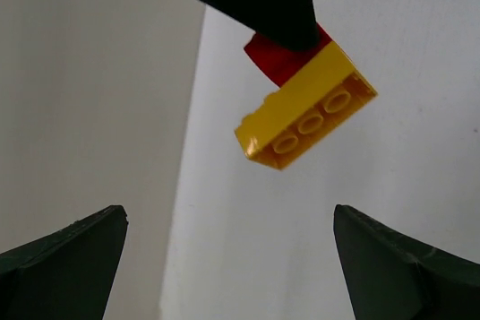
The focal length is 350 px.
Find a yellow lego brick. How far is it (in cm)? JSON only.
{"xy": [326, 91], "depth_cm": 14.8}
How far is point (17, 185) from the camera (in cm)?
50.9
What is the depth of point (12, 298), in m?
0.079
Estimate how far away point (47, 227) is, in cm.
54.2
